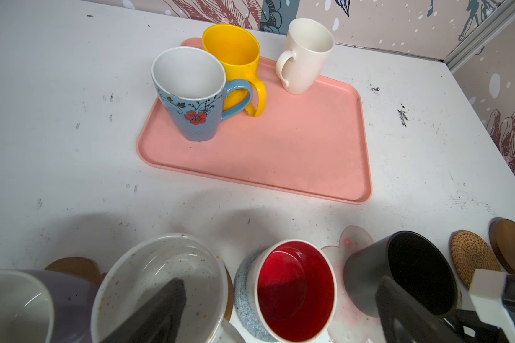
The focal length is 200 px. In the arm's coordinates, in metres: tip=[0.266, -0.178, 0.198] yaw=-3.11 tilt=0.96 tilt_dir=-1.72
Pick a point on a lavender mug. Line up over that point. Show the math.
Lavender mug: pixel (76, 294)
Going straight down, the gripper lands at: (240, 283)
Offset right in the picture ≈ -0.140 m
Offset up in the picture ≈ -0.007 m
Picture right, in the arm's axes = (cos(yaw), sin(yaw)) = (cos(-3.11), sin(-3.11)) = (-1.000, -0.032)
Picture up, in the arm's axes = (-sin(yaw), cos(yaw)) = (0.032, -1.000)
Move = offset right × picture right + offset up × picture up = -0.140 × (-1.000, -0.032) + (-0.007) × (0.032, -1.000) = (0.140, 0.011) m
Target = tip + move = (0.266, -0.178) + (0.140, 0.011) = (0.406, -0.167) m
Distance to move = √(0.140² + 0.011²) = 0.140 m
Lined up to begin with (within 0.02 m)? 0.140 ≥ 0.02, so no
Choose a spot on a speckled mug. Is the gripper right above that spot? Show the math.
Speckled mug: pixel (157, 276)
Going straight down, the gripper lands at: (240, 283)
Offset right in the picture ≈ -0.093 m
Offset up in the picture ≈ 0.007 m
Picture right, in the arm's axes = (cos(yaw), sin(yaw)) = (cos(-3.11), sin(-3.11)) = (-1.000, -0.032)
Picture up, in the arm's axes = (-sin(yaw), cos(yaw)) = (0.032, -1.000)
Move = offset right × picture right + offset up × picture up = -0.093 × (-1.000, -0.032) + 0.007 × (0.032, -1.000) = (0.093, -0.004) m
Target = tip + move = (0.266, -0.178) + (0.093, -0.004) = (0.359, -0.182) m
Distance to move = √(0.093² + (-0.004)²) = 0.093 m
Lined up (within 0.02 m)? 0.093 ≥ 0.02, so no
